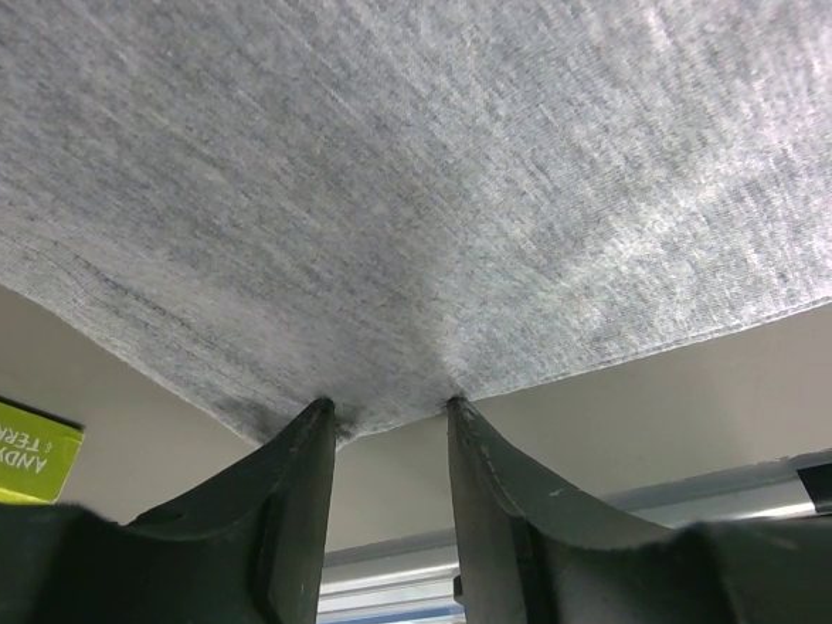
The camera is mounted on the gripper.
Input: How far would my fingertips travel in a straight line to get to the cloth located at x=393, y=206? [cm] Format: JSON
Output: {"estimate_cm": 7.0}
